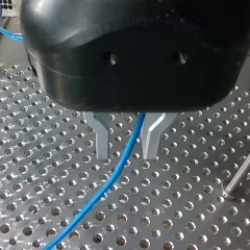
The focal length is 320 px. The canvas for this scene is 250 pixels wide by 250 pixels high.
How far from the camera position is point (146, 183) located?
308mm

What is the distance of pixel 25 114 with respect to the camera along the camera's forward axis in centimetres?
35.2

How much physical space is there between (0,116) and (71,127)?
0.081 meters

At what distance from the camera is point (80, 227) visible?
272mm

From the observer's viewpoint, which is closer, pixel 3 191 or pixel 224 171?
pixel 3 191

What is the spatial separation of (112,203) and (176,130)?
0.116m

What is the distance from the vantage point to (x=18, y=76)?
1.284ft

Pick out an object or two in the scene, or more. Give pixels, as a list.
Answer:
- cable [108,182]

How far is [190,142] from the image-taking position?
347mm

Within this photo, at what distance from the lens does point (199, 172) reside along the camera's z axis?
32.2 cm

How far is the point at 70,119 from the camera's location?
0.353 m

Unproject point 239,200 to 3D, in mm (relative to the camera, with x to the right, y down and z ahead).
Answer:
(107, 71, 306)

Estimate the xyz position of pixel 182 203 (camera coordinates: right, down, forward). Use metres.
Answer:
(0.054, 0.073, 0.298)

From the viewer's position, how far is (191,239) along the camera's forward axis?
276 millimetres

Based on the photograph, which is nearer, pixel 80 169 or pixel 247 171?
pixel 247 171

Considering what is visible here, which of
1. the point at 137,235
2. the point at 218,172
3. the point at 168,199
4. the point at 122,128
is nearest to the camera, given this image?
the point at 137,235

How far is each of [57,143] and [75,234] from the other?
0.334 ft
